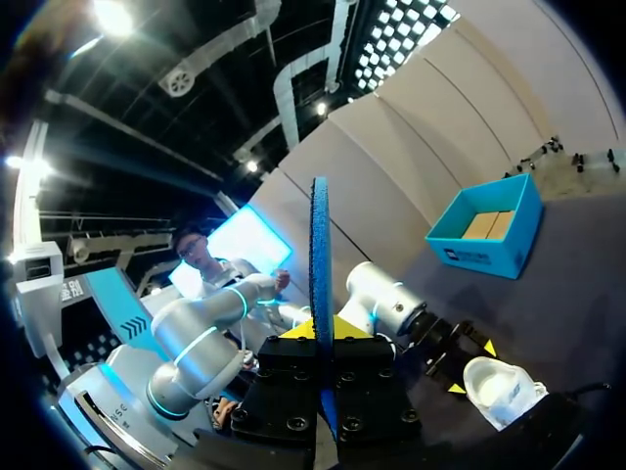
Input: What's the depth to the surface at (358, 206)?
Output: About 73 in
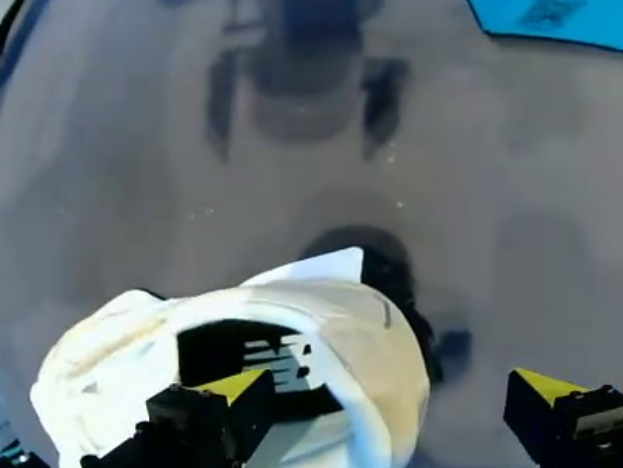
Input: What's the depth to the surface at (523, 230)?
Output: About 7 in
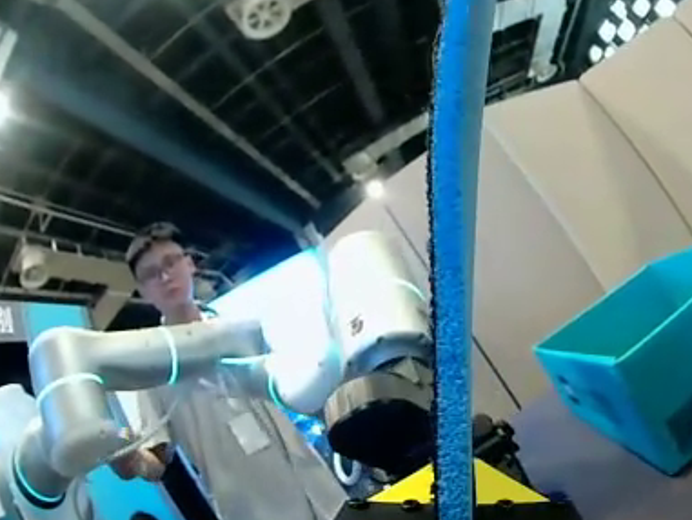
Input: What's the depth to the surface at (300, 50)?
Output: About 180 in
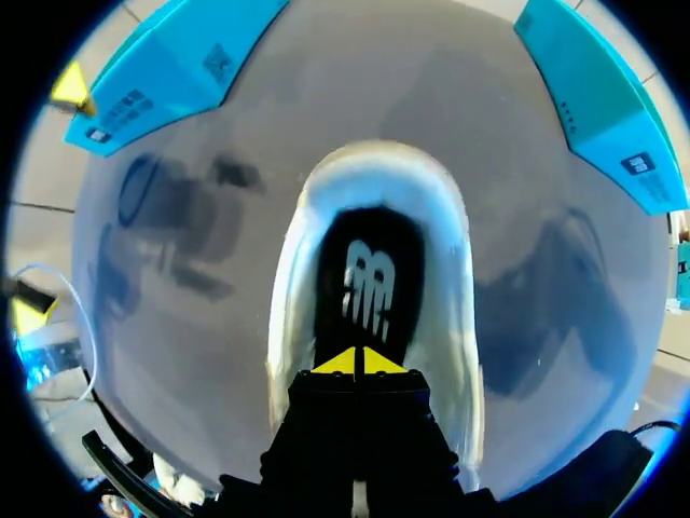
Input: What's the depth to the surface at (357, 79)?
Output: About 7 in
